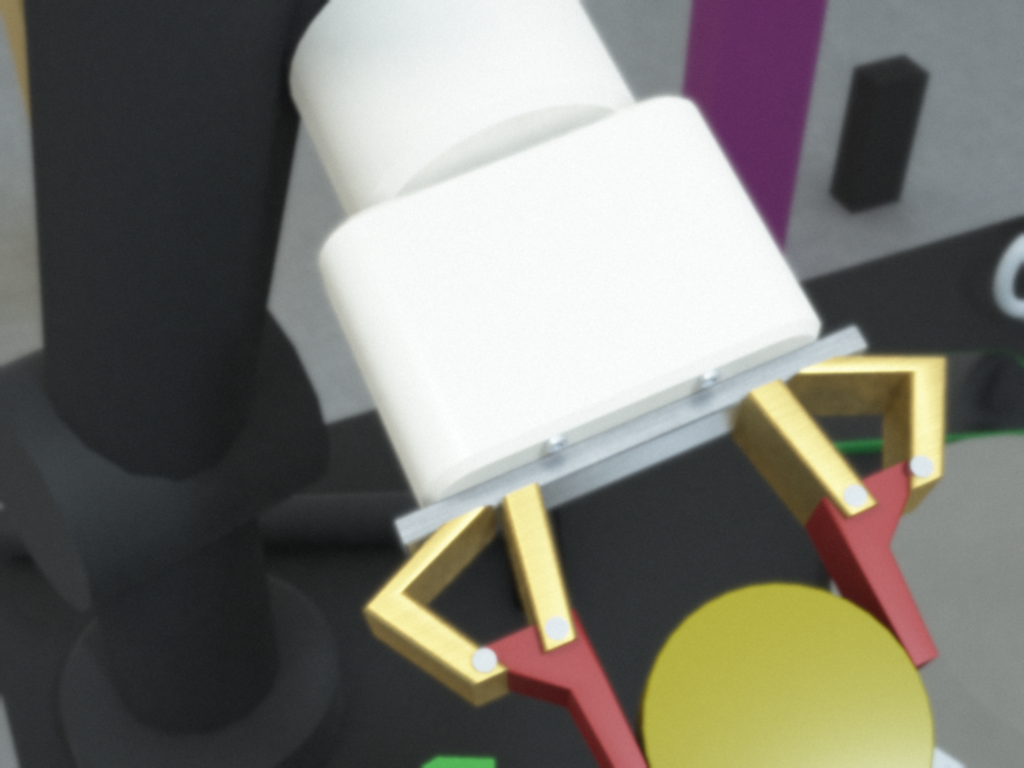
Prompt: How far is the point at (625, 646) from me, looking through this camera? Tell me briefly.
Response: 67.1 centimetres.

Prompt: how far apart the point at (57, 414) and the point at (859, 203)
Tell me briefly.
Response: Estimated: 182.6 centimetres.

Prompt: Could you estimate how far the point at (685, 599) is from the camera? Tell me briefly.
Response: Maybe 69.2 centimetres.

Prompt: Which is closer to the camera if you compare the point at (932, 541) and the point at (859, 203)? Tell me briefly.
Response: The point at (932, 541) is closer.

